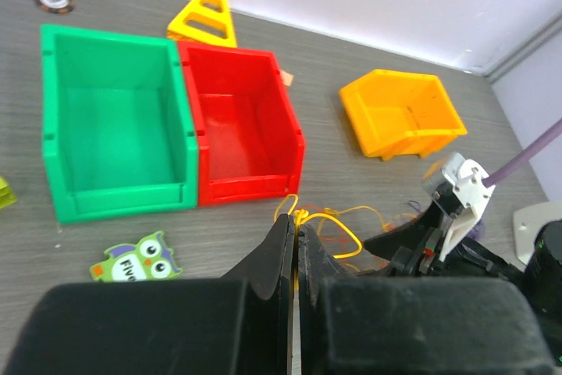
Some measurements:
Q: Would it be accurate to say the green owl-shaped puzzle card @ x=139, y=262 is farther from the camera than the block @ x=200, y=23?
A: no
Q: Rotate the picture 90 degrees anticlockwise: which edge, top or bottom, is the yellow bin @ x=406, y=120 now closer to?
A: top
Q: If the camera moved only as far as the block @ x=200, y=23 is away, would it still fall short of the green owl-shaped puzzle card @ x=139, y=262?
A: no
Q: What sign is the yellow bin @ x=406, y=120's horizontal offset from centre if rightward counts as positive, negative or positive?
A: positive
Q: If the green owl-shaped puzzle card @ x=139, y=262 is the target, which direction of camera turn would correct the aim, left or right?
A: left
